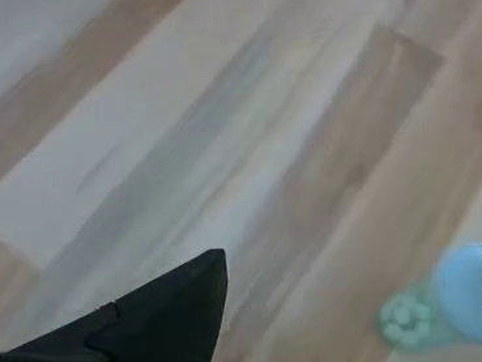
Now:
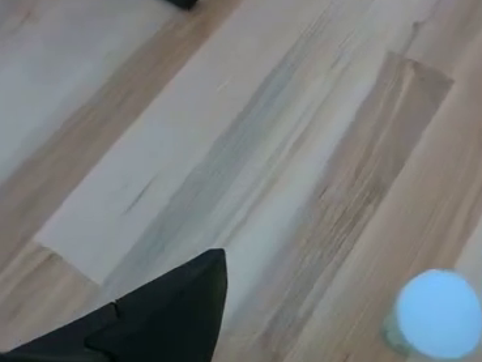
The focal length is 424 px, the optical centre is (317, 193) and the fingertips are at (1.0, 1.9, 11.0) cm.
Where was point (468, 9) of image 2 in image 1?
out of view
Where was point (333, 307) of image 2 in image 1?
[306, 300]
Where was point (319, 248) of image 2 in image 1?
[292, 235]
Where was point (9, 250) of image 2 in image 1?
out of view
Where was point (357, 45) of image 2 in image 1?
[343, 15]
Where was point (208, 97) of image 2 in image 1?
[176, 65]
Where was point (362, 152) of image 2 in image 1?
[344, 131]
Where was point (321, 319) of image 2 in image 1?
[292, 313]
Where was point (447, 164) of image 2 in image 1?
[436, 146]
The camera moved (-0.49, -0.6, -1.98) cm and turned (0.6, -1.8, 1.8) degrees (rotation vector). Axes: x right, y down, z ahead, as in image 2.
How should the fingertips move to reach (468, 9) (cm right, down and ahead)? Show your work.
Same point in image 1: out of view, so can't triangulate
Estimated depth ≈ 24.4 cm
Right of the camera = (x − centre x) × depth ÷ focal length = (468 − 317) × 24.4 ÷ 424 = 8.7 cm
Down from the camera = (y − centre y) × depth ÷ focal length = (9 − 193) × 24.4 ÷ 424 = -10.6 cm
Offset = (right, down, depth) − fingertips = (8.7, -10.6, 24.4) − (1.0, 1.9, 11.0) = (7.7, -12.5, 13.4) cm
Between the fingers? no
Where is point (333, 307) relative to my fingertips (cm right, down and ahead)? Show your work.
Same point in image 1: (306, 300)
Lens distortion: small
Corrected for the turn = (306, 300) rotated by (-0.6, 1.8, -1.8) degrees = (323, 305)
Disparity in x = 323 − 333 = -10 px
Pixels from centre = 323 − 317 = 6 px
Depth = (focal length × move right − pixels from centre × move ahead) ÷ disparity = (424 × (-0.49) − 6 × (-1.98)) ÷ (-10) = (-207.76 − (-11.88)) ÷ (-10) = -195.88 ÷ (-10) = 19.6 cm
Right of the camera = (x − centre x) × depth ÷ focal length = (333 − 317) × 19.6 ÷ 424 = 0.7 cm
Down from the camera = (y − centre y) × depth ÷ focal length = (307 − 193) × 19.6 ÷ 424 = 5.3 cm
Offset = (right, down, depth) − fingertips = (0.7, 5.3, 19.6) − (1.0, 1.9, 11.0) = (-0.3, 3.4, 8.6) cm
Between the fingers? no
